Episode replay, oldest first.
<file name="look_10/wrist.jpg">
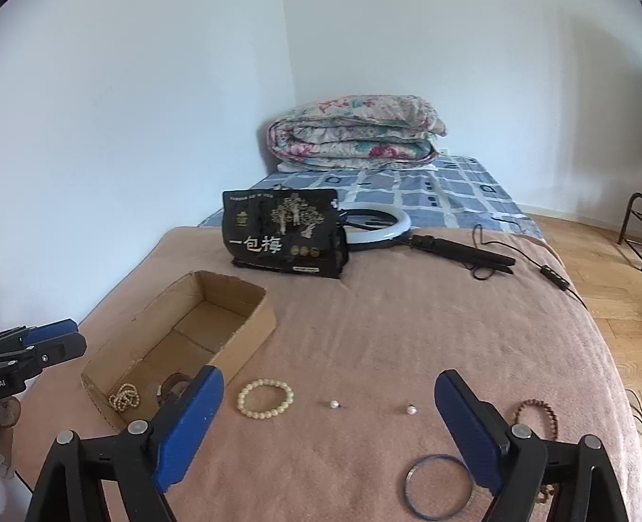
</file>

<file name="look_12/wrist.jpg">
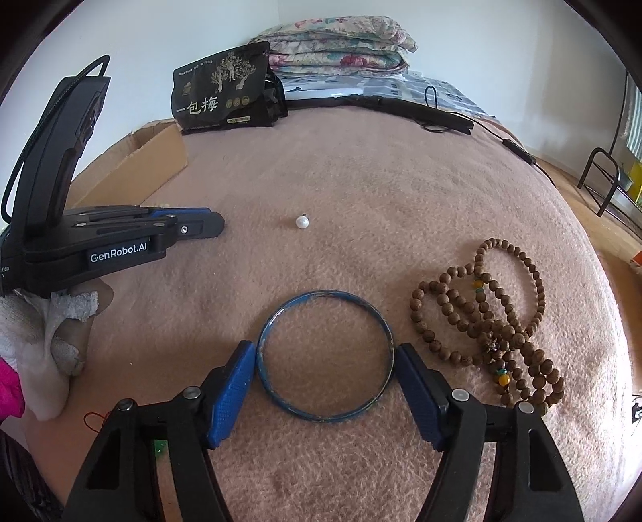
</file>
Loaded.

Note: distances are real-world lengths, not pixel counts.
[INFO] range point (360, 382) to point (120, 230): 5.3 inches
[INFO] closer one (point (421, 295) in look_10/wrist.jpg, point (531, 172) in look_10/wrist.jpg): point (421, 295) in look_10/wrist.jpg
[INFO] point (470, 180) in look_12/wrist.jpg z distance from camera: 8.1 inches
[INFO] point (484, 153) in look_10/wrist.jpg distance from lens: 54.7 inches
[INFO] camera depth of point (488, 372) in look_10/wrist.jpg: 11.3 inches
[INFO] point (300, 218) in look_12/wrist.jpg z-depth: 6.6 inches
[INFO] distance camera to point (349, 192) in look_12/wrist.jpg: 7.7 inches
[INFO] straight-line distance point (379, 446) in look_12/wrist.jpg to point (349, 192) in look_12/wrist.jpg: 7.1 inches
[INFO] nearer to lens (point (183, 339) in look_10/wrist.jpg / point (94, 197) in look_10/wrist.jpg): point (183, 339) in look_10/wrist.jpg
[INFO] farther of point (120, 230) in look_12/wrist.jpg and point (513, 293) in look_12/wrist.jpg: point (513, 293) in look_12/wrist.jpg
